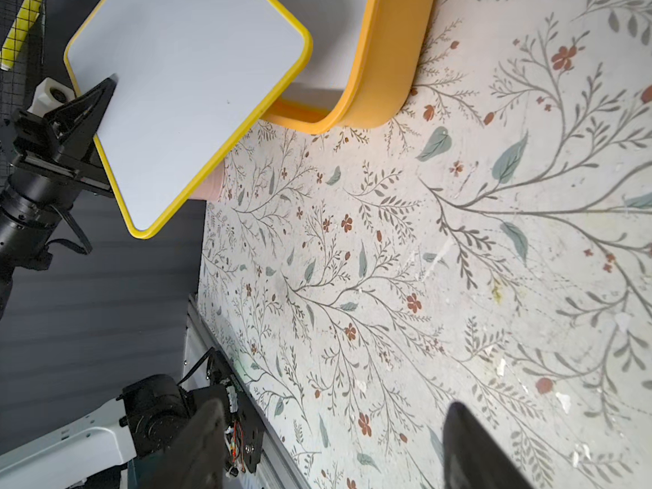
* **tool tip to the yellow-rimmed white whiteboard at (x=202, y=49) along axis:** 11.1 in.
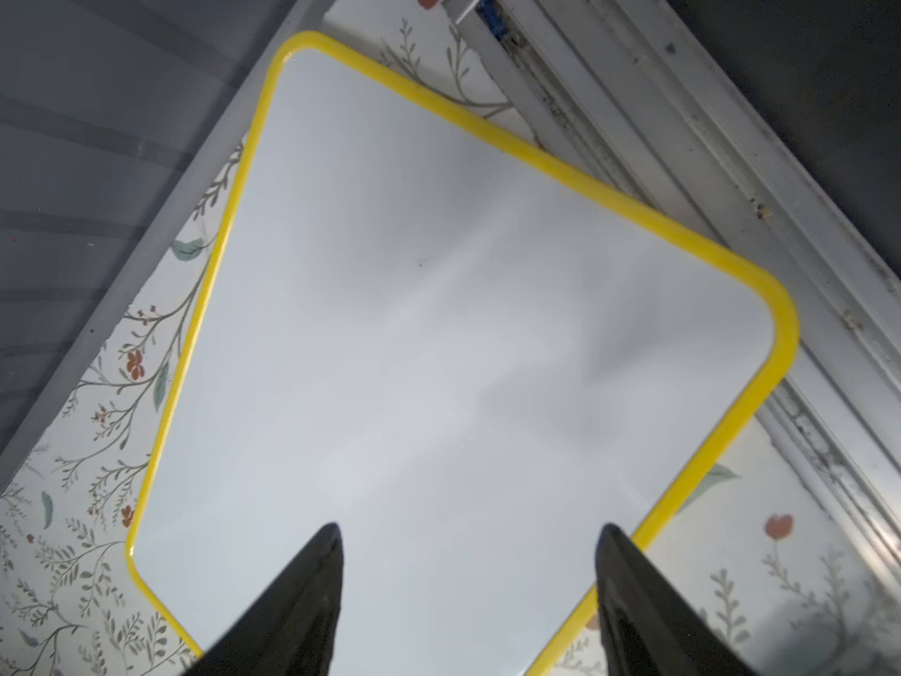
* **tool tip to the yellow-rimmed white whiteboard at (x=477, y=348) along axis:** 2.3 in.
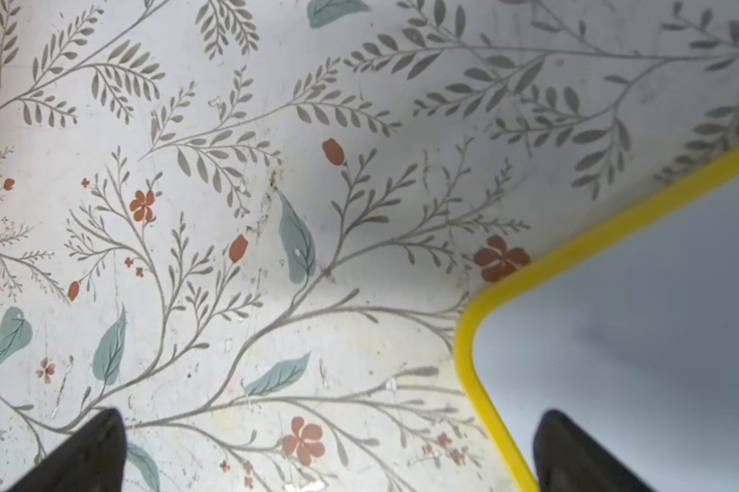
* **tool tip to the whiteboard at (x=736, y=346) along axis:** 0.8 in.
